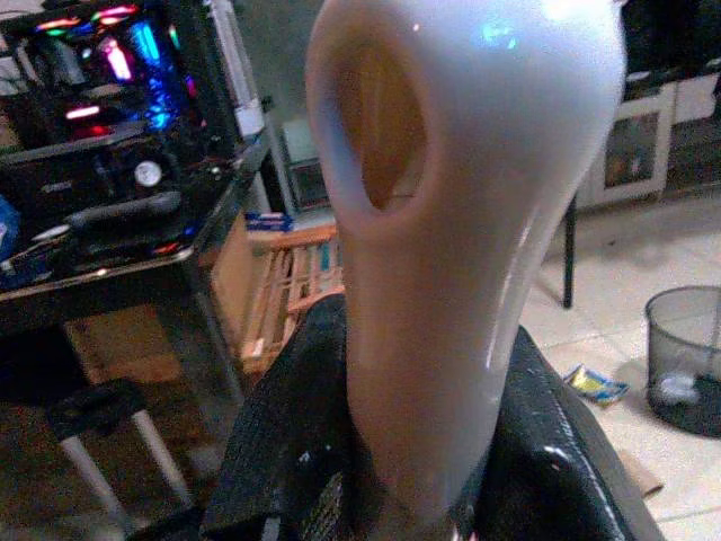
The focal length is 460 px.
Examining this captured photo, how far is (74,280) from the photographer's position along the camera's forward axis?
660 mm

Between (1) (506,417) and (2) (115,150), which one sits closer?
(1) (506,417)

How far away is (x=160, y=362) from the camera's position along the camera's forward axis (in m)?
0.819

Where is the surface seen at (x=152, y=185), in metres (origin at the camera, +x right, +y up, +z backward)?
(-0.423, 0.170, -0.929)

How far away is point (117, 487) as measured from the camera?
917mm

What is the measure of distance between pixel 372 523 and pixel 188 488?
1.032 m

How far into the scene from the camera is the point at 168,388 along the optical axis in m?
0.843

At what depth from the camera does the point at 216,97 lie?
1.092m

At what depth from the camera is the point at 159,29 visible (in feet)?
3.651

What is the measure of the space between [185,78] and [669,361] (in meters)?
1.314

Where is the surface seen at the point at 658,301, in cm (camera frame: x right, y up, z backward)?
(68.4, -7.3, -104.9)

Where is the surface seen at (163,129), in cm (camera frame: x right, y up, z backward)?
(-48.4, 34.5, -112.4)

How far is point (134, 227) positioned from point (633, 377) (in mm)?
1204

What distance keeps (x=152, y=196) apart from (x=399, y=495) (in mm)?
891

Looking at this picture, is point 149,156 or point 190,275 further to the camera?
point 149,156

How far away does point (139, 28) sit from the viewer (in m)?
1.120

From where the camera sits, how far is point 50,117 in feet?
3.580

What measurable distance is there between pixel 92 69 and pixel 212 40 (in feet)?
0.994

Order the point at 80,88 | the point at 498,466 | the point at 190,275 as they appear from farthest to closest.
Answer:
the point at 80,88
the point at 190,275
the point at 498,466

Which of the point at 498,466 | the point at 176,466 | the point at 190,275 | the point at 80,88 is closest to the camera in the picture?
the point at 498,466

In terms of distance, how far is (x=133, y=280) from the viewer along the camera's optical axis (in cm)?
66.1

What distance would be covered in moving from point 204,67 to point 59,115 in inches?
15.00

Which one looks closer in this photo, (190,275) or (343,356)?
(343,356)
